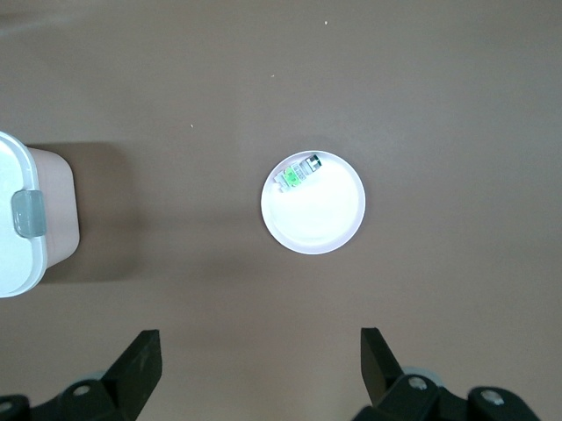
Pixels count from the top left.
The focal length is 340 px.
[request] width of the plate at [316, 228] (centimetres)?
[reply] Somewhere near 18.6 cm.
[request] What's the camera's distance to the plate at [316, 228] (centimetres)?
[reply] Its depth is about 62.0 cm.
